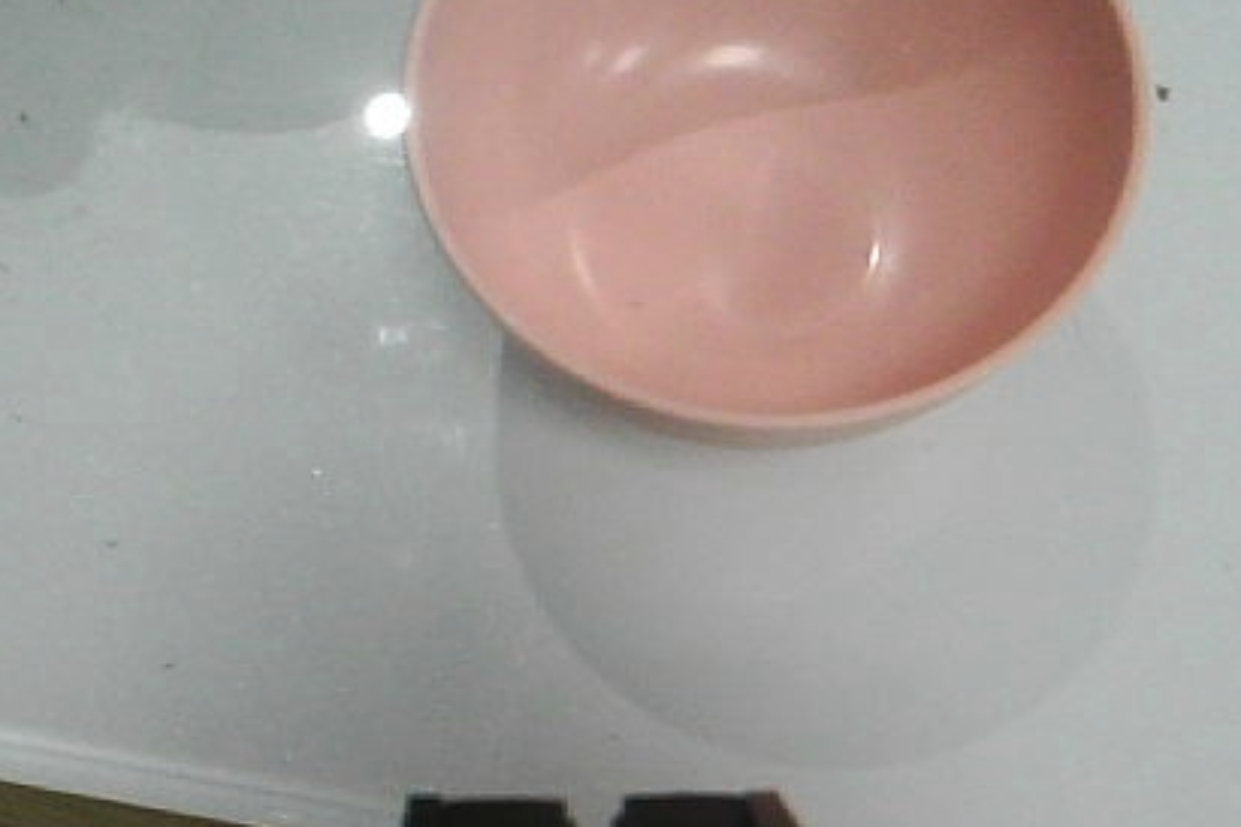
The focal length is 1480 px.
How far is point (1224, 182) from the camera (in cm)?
32.9
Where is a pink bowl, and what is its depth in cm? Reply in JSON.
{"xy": [780, 122], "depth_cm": 32.9}
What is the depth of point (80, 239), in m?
0.336
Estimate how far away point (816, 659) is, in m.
0.299
